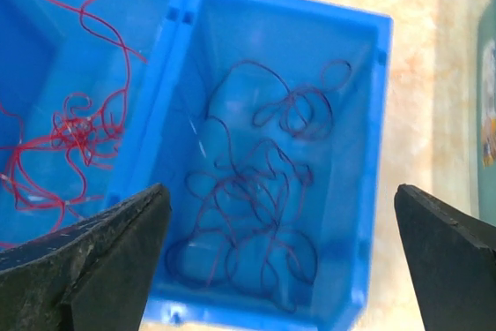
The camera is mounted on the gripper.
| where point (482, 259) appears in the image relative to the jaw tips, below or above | Below. |
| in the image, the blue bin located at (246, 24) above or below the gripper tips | Above. |
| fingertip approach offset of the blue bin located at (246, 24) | 18.3 centimetres. |
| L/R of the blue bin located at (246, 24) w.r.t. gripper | Left. |
